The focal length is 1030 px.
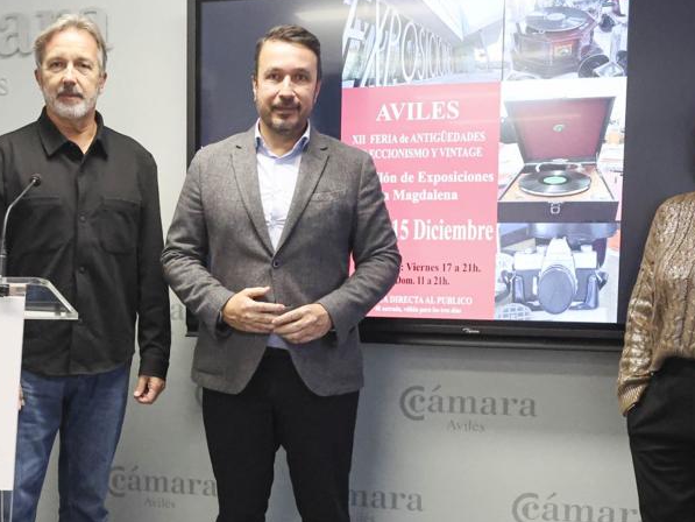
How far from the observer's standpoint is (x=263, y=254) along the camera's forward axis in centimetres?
266

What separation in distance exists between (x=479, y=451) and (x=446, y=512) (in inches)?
8.3

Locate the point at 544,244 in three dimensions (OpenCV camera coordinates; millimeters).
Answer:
(540, -42, 2962)

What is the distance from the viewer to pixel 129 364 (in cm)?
279

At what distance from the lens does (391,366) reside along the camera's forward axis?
3.11 metres

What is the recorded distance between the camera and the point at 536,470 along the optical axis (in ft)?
10.0

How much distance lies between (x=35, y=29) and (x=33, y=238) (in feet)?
3.18

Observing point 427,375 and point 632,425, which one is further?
point 427,375

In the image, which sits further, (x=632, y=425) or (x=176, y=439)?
(x=176, y=439)

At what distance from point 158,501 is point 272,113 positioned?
1355mm

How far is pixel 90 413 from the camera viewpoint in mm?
2726

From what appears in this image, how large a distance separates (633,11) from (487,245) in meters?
0.72

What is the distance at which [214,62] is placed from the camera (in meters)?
3.13

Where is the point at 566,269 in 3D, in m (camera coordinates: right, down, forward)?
(0.60, 0.03, 2.95)

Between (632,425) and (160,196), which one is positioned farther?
(160,196)

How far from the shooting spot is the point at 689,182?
2.87 meters

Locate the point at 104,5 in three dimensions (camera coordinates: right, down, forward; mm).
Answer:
(-774, -812, 3271)

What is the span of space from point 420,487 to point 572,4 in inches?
56.4

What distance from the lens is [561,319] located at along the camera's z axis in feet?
9.72

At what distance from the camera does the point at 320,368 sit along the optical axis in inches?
104

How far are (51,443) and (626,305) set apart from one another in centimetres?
161
